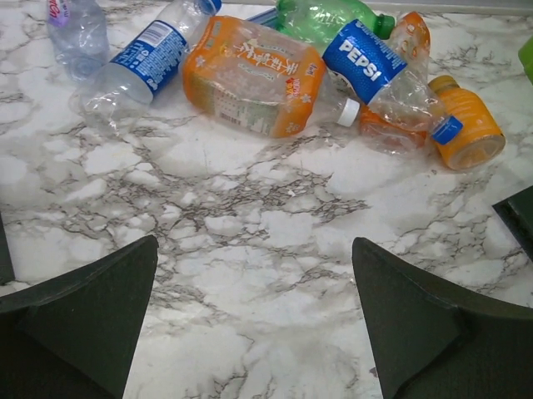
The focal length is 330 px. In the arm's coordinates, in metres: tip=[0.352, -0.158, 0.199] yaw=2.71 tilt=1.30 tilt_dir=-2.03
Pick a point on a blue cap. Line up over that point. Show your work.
Blue cap: at (448, 129)
Where the gripper would land: (237, 301)
Gap right in the picture ≈ 0.214 m
Gap up in the picture ≈ 0.173 m
Picture right, in the arm's axes = (cos(yaw), sin(yaw)) = (cos(2.71), sin(2.71)) = (-0.908, 0.418)
Picture up, in the arm's axes = (-sin(yaw), cos(yaw)) = (-0.418, -0.908)
Move = gap right * picture right + gap up * picture up = 0.214 * (-0.908, 0.418) + 0.173 * (-0.418, -0.908) = (-0.267, -0.068) m
Goal = tip + move = (0.352, -0.158) + (-0.267, -0.068) = (0.085, -0.226) m
Distance to move = sqrt((-0.267)^2 + (-0.068)^2) = 0.276 m
Lined up before the move (within 0.02 m)? 0.276 >= 0.02, so no
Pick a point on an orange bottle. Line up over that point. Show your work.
Orange bottle: at (480, 141)
Where the gripper would land: (237, 301)
Gap right in the picture ≈ 0.255 m
Gap up in the picture ≈ 0.165 m
Picture right, in the arm's axes = (cos(yaw), sin(yaw)) = (cos(2.71), sin(2.71)) = (-0.908, 0.418)
Picture up, in the arm's axes = (-sin(yaw), cos(yaw)) = (-0.418, -0.908)
Move = gap right * picture right + gap up * picture up = 0.255 * (-0.908, 0.418) + 0.165 * (-0.418, -0.908) = (-0.301, -0.043) m
Goal = tip + move = (0.352, -0.158) + (-0.301, -0.043) = (0.051, -0.201) m
Distance to move = sqrt((-0.301)^2 + (-0.043)^2) = 0.304 m
Lined up before the move (within 0.02 m)? 0.304 >= 0.02, so no
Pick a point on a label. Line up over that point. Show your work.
Label: at (154, 54)
Where the gripper would land: (237, 301)
Gap right in the picture ≈ -0.104 m
Gap up in the picture ≈ 0.247 m
Picture right, in the arm's axes = (cos(yaw), sin(yaw)) = (cos(2.71), sin(2.71)) = (-0.908, 0.418)
Picture up, in the arm's axes = (-sin(yaw), cos(yaw)) = (-0.418, -0.908)
Move = gap right * picture right + gap up * picture up = -0.104 * (-0.908, 0.418) + 0.247 * (-0.418, -0.908) = (-0.009, -0.268) m
Goal = tip + move = (0.352, -0.158) + (-0.009, -0.268) = (0.343, -0.426) m
Distance to move = sqrt((-0.009)^2 + (-0.268)^2) = 0.268 m
Lined up before the move (within 0.02 m)? 0.268 >= 0.02, so no
